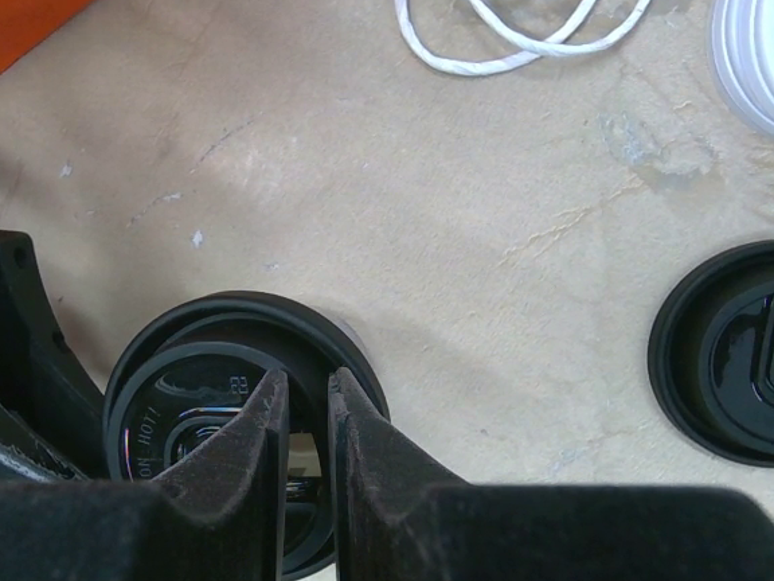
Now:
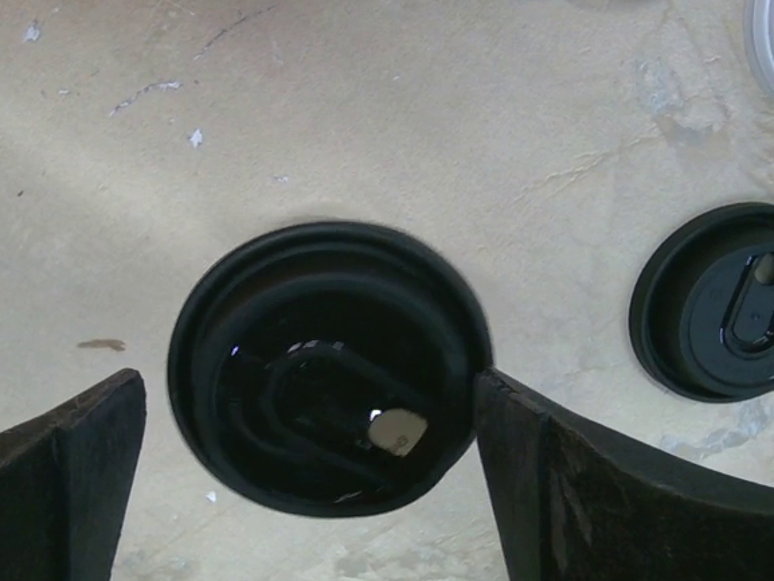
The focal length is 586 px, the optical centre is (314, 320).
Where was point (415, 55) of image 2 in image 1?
[381, 143]
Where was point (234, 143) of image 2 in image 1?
[229, 239]
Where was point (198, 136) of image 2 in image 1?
[198, 236]
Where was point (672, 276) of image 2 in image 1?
[684, 326]
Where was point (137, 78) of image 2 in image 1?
[147, 194]
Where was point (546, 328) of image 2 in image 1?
[556, 392]
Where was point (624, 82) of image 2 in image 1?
[592, 139]
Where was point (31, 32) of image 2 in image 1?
[65, 169]
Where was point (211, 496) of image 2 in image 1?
hidden
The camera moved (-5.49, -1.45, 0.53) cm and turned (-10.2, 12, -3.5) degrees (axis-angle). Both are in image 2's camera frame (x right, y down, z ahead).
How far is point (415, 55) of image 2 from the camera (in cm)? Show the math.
Match in image 1: (381, 143)
Lens distortion: small
With the camera's turn undone = (381, 143) rotated by (10.2, -12, 3.5) degrees = (273, 23)
Shift in x = 273 - 415 = -142 px
Pixels from centre = 273 - 314 = -41 px
Depth = (focal length · move right - pixels from centre · move ahead) / shift = (586 · (-5.49) - (-41) · 0.53) / (-142) = (-3217.14 - (-21.73)) / (-142) = -3195.41 / (-142) = 22.5 cm
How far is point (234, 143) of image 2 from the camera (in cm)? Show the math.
Match in image 1: (229, 239)
Lens distortion: small
With the camera's turn undone = (229, 239) rotated by (10.2, -12, 3.5) degrees = (100, 111)
Shift in x = 100 - 234 = -134 px
Pixels from centre = 100 - 314 = -214 px
Depth = (focal length · move right - pixels from centre · move ahead) / shift = (586 · (-5.49) - (-214) · 0.53) / (-134) = (-3217.14 - (-113.42)) / (-134) = -3103.72 / (-134) = 23.2 cm
